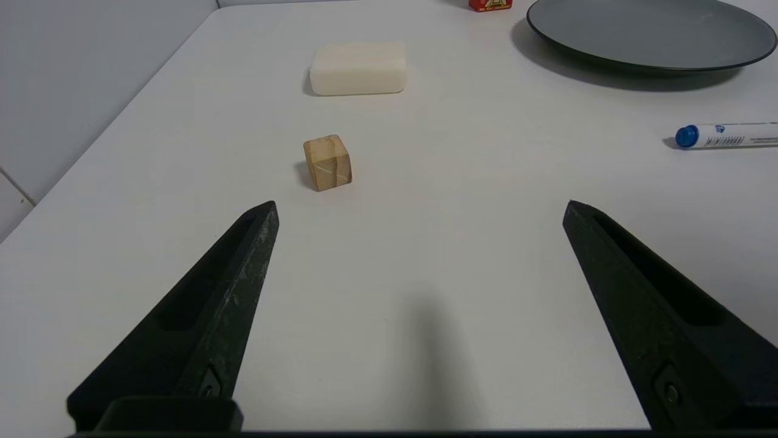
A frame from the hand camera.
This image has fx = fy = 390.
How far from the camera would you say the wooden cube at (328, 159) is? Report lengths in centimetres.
around 25.2 cm
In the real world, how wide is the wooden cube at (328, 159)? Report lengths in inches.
around 1.1 in
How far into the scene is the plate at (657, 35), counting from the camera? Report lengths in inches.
around 15.8 in
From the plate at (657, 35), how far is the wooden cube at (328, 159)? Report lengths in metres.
around 0.383 m
